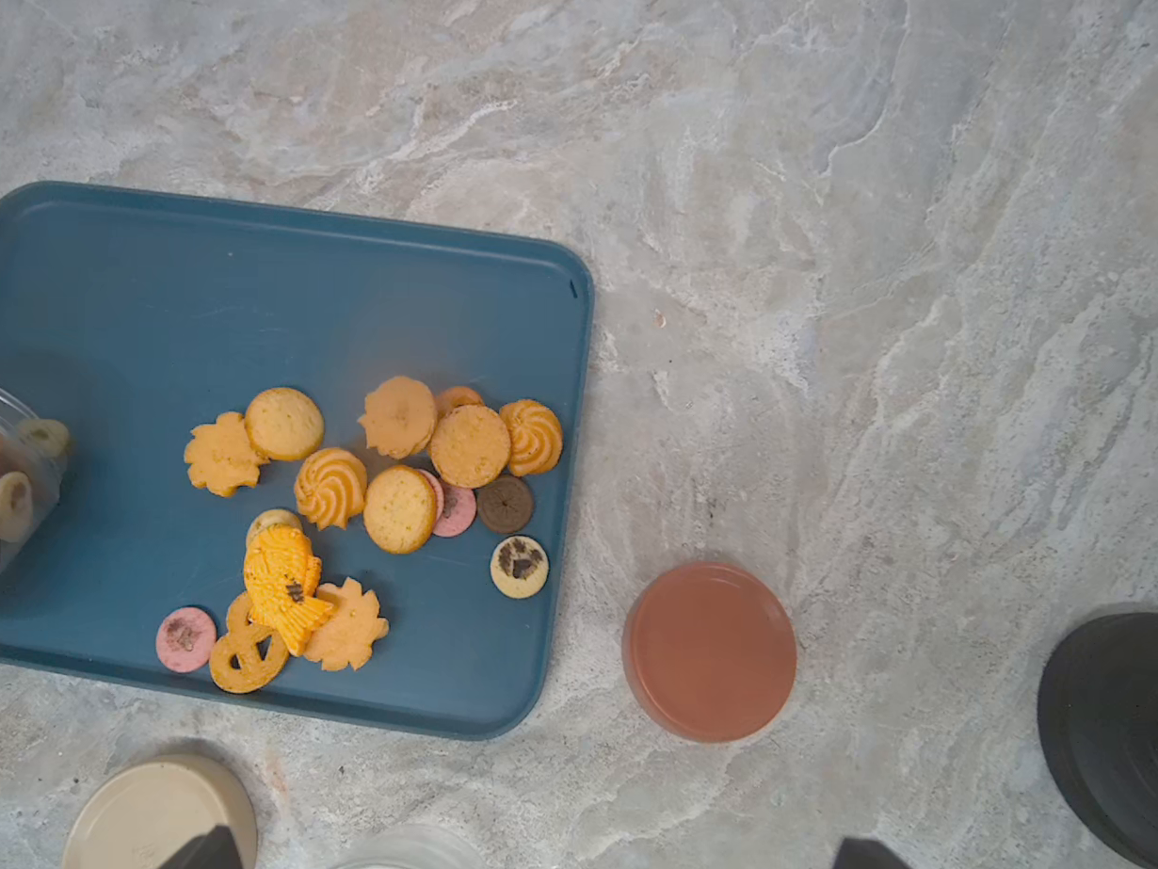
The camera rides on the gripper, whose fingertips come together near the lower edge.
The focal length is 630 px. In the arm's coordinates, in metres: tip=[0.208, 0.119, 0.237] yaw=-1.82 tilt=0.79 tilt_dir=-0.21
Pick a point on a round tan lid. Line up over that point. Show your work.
Round tan lid: at (161, 802)
Where the gripper would land: (554, 778)
Offset right in the picture ~ -0.185 m
Offset up in the picture ~ -0.010 m
Picture right, in the arm's axes = (cos(yaw), sin(yaw)) = (cos(-1.82), sin(-1.82)) = (-0.247, -0.969)
Picture up, in the arm's axes = (-sin(yaw), cos(yaw)) = (0.969, -0.247)
Move = offset right * picture right + offset up * picture up = -0.185 * (-0.247, -0.969) + (-0.010) * (0.969, -0.247) = (0.036, 0.182) m
Target = tip + move = (0.208, 0.119) + (0.036, 0.182) = (0.244, 0.301) m
Length of the move = sqrt(0.036**2 + 0.182**2) = 0.186 m
Lined up to begin with (within 0.02 m)? 0.186 >= 0.02, so no
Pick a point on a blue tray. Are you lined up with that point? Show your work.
Blue tray: at (130, 308)
Where the gripper would land: (554, 778)
Offset right in the picture ~ -0.257 m
Offset up in the picture ~ 0.247 m
Picture right, in the arm's axes = (cos(yaw), sin(yaw)) = (cos(-1.82), sin(-1.82)) = (-0.247, -0.969)
Picture up, in the arm's axes = (-sin(yaw), cos(yaw)) = (0.969, -0.247)
Move = offset right * picture right + offset up * picture up = -0.257 * (-0.247, -0.969) + 0.247 * (0.969, -0.247) = (0.303, 0.188) m
Target = tip + move = (0.208, 0.119) + (0.303, 0.188) = (0.511, 0.307) m
Length of the move = sqrt(0.303**2 + 0.188**2) = 0.357 m
Lined up (within 0.02 m)? 0.357 >= 0.02, so no
